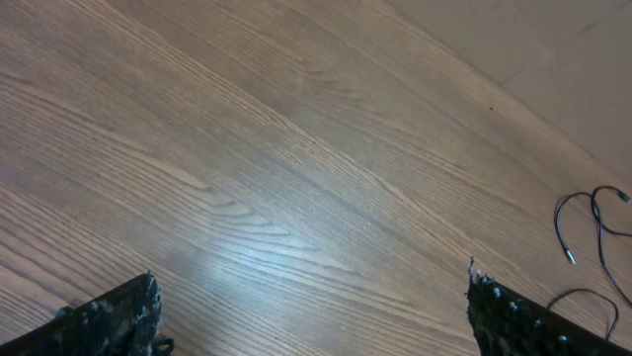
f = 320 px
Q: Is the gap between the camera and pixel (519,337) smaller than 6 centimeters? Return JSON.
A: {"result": false}
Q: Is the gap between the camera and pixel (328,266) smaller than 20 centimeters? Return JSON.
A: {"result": false}
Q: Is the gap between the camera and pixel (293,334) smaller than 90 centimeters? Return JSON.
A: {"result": true}
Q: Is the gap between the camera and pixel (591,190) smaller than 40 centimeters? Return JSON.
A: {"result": false}
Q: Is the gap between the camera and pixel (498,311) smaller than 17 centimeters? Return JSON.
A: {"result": true}
